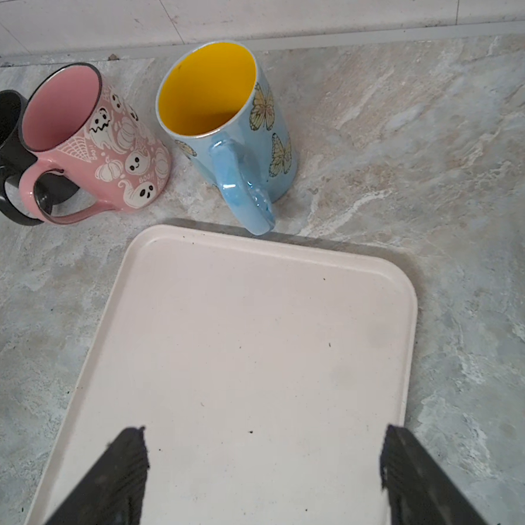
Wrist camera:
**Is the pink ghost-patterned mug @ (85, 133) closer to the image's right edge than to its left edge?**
no

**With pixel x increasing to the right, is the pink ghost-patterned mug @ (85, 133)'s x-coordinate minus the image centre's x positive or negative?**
negative

